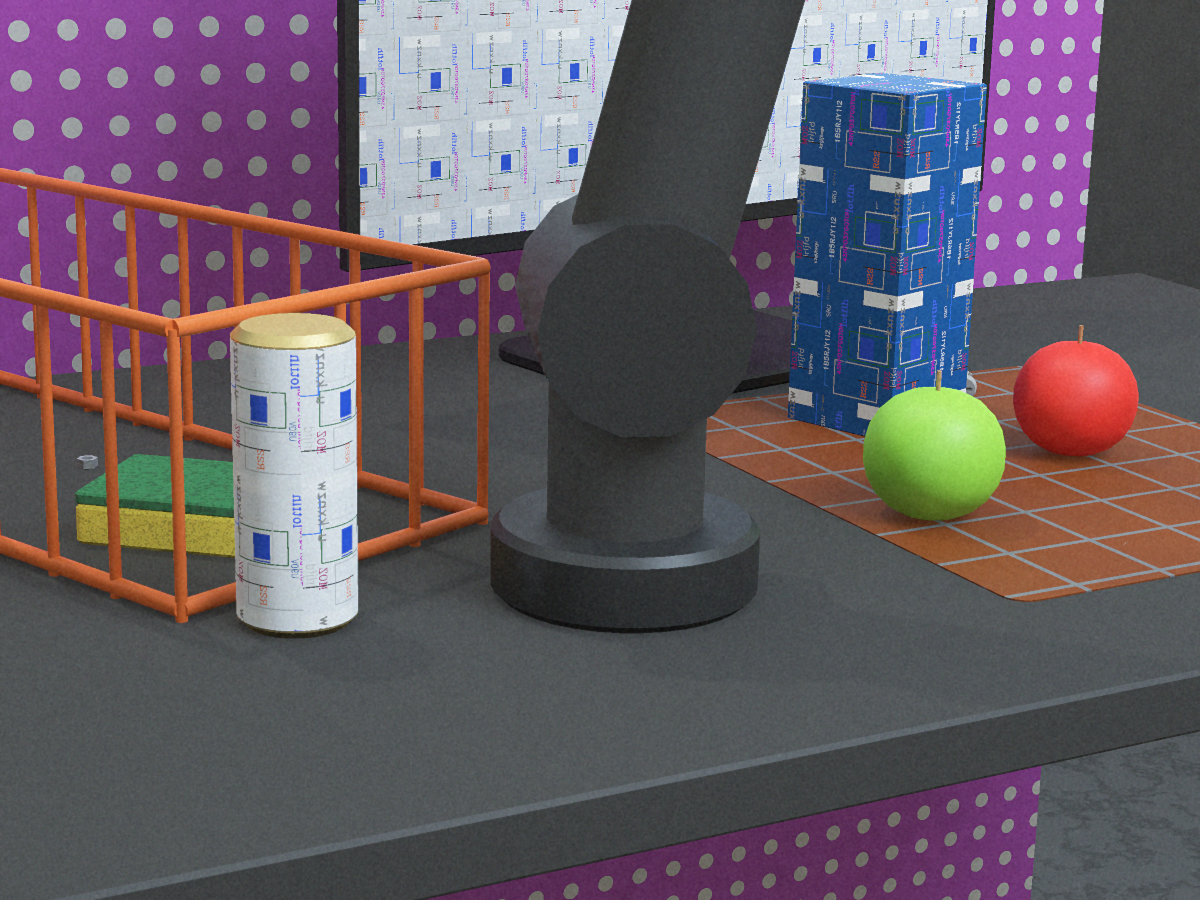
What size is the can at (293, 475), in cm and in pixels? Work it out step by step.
True span ≈ 14.0 cm
Edges: (292, 313), (295, 638)
Span in the image = √((295 − 292)² + (638 − 313)²) = 325 px
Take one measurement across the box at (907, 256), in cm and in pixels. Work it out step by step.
True span ≈ 10.6 cm
Edges: (795, 249), (974, 261)
Span in the image = √((974 − 795)² + (261 − 249)²) = 179 px
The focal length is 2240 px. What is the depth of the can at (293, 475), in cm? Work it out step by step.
Depth = focal length × true span / span in the image = 2240 × 14.0 / 325 = 96.5 cm
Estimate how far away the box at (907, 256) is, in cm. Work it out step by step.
Depth = focal length × true span / span in the image = 2240 × 10.6 / 179 = 132.6 cm
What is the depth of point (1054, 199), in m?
1.853
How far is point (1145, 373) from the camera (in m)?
1.472
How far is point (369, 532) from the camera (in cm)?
111.2
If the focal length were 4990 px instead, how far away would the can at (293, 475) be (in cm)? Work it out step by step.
Depth = focal length × true span / span in the image = 4990 × 14.0 / 325 = 215.0 cm
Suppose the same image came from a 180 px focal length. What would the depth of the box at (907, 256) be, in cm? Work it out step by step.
Depth = focal length × true span / span in the image = 180 × 10.6 / 179 = 10.7 cm
